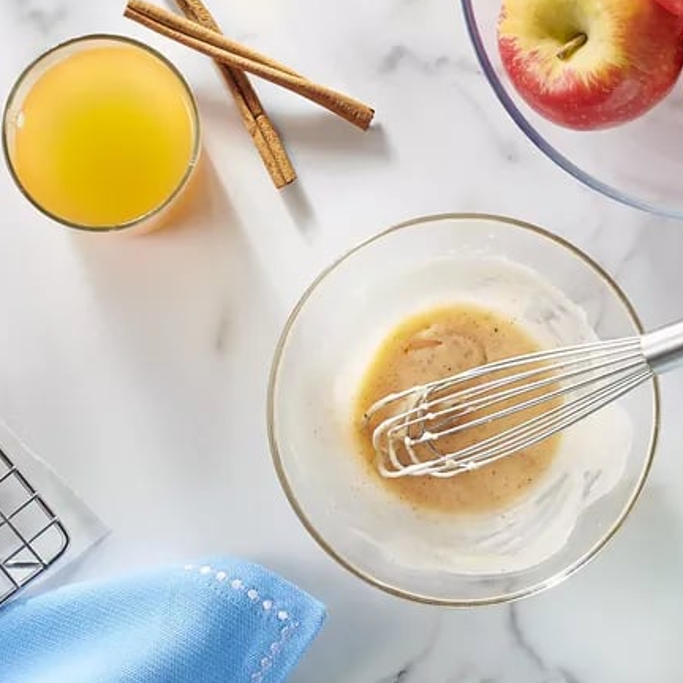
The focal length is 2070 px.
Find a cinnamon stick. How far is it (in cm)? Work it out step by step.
Position in the image: (245, 59)
Edge pixels: (127, 7), (370, 117)
Apparent size = sqrt((370 - 127)**2 + (117 - 7)**2) = 267 px
Physical size ~ 10.3 cm
Depth = focal length * physical size / apparent size = 2070 * 10.3 / 267 = 79.9 cm
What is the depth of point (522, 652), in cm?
81.6
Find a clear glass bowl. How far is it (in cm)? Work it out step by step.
Position in the image: (347, 356)
Edge pixels: (408, 222), (495, 603)
Apparent size = sqrt((495 - 408)**2 + (603 - 222)**2) = 391 px
Physical size ~ 15.1 cm
Depth = focal length * physical size / apparent size = 2070 * 15.1 / 391 = 79.9 cm
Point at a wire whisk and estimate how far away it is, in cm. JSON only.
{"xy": [579, 378], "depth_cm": 78.7}
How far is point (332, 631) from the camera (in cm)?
82.1
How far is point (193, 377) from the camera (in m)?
0.822
